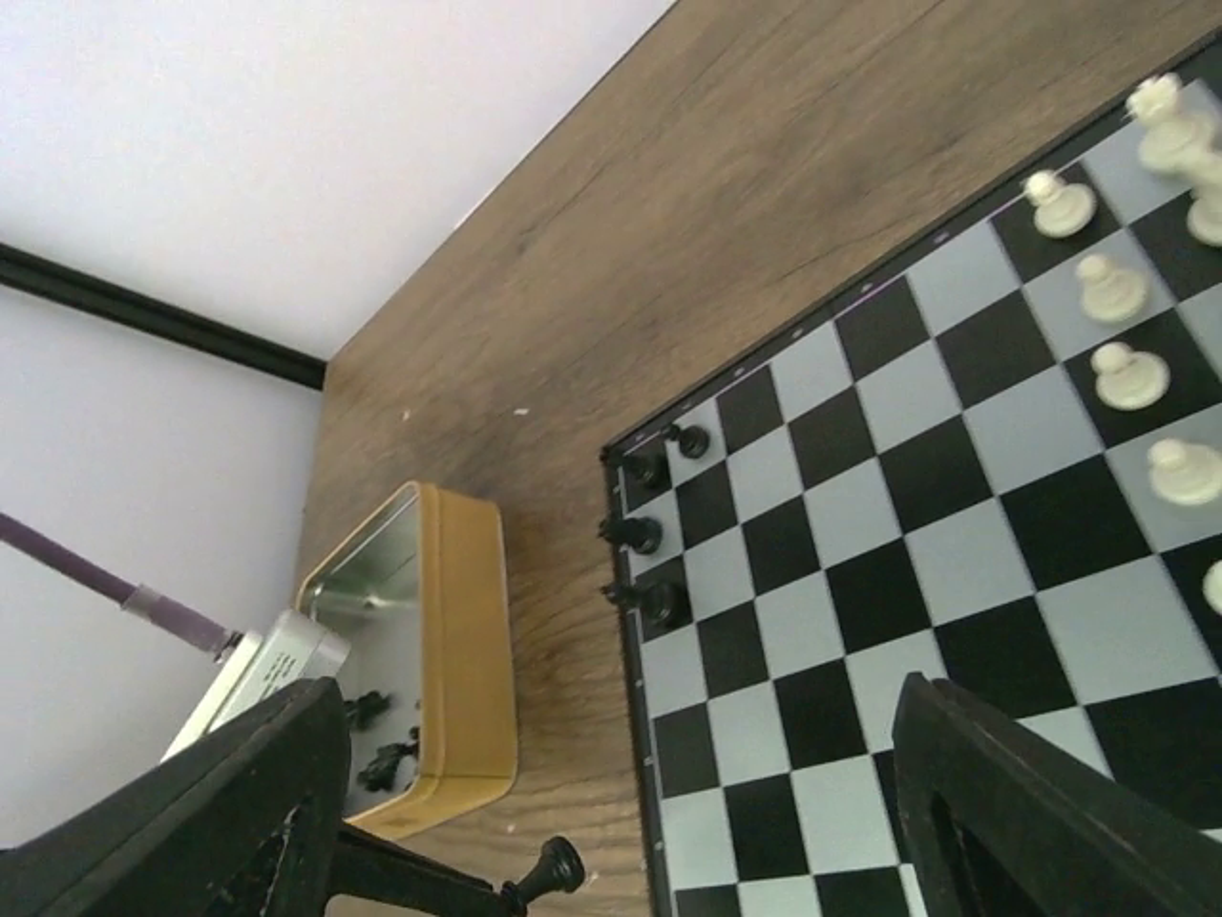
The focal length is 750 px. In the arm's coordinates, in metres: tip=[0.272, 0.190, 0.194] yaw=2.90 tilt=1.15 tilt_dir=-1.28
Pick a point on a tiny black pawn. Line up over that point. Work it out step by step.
Tiny black pawn: pixel (694, 440)
Going straight down, the gripper lands at: (1090, 781)
Offset right in the picture ≈ -0.121 m
Offset up in the picture ≈ 0.142 m
Picture right, in the arm's axes = (cos(yaw), sin(yaw)) = (cos(2.90), sin(2.90)) = (-0.971, 0.239)
Picture up, in the arm's axes = (-sin(yaw), cos(yaw)) = (-0.239, -0.971)
Move = offset right × picture right + offset up × picture up = -0.121 × (-0.971, 0.239) + 0.142 × (-0.239, -0.971) = (0.084, -0.167) m
Goal = tip + move = (0.272, 0.190) + (0.084, -0.167) = (0.356, 0.023) m
Distance to move = √(0.084² + (-0.167)²) = 0.187 m
Lined up before moving (within 0.02 m)? 0.187 ≥ 0.02, so no
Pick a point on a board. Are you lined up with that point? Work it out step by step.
Board: pixel (919, 495)
Going straight down, the gripper lands at: (1090, 781)
Offset right in the picture ≈ -0.030 m
Offset up in the picture ≈ 0.088 m
Picture right, in the arm's axes = (cos(yaw), sin(yaw)) = (cos(2.90), sin(2.90)) = (-0.971, 0.239)
Picture up, in the arm's axes = (-sin(yaw), cos(yaw)) = (-0.239, -0.971)
Move = offset right × picture right + offset up × picture up = -0.030 × (-0.971, 0.239) + 0.088 × (-0.239, -0.971) = (0.008, -0.093) m
Goal = tip + move = (0.272, 0.190) + (0.008, -0.093) = (0.280, 0.097) m
Distance to move = √(0.008² + (-0.093)²) = 0.093 m
Lined up (within 0.02 m)? 0.093 ≥ 0.02, so no
